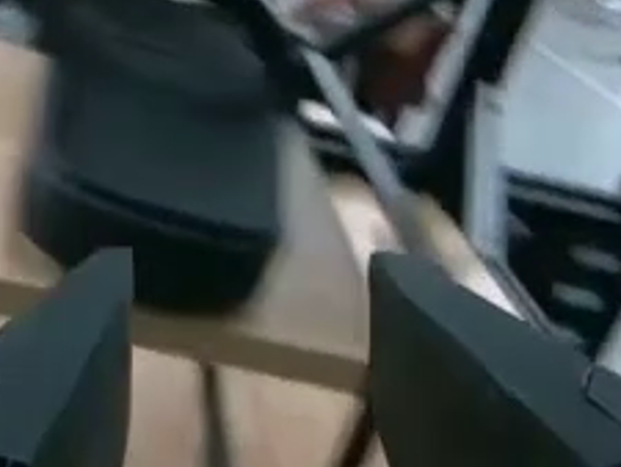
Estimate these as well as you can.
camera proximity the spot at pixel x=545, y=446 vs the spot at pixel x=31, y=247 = the spot at pixel x=545, y=446
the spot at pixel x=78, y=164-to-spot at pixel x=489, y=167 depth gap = 57.1 centimetres
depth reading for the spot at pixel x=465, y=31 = 80.0 centimetres
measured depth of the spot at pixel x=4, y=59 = 39.5 centimetres
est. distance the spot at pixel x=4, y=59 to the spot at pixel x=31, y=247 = 17.9 centimetres
